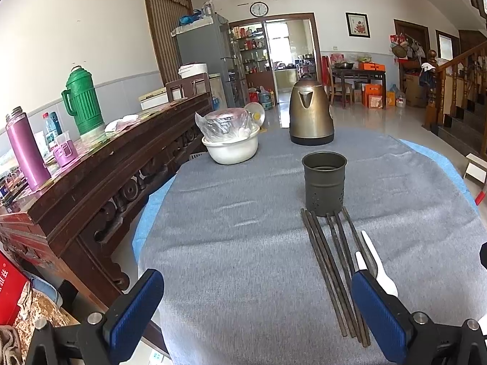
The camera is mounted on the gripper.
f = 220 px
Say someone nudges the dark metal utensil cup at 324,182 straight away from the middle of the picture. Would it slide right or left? Right.
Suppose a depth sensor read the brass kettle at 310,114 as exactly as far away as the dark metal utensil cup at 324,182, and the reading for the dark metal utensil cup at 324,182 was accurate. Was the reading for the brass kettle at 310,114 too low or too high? Too low.
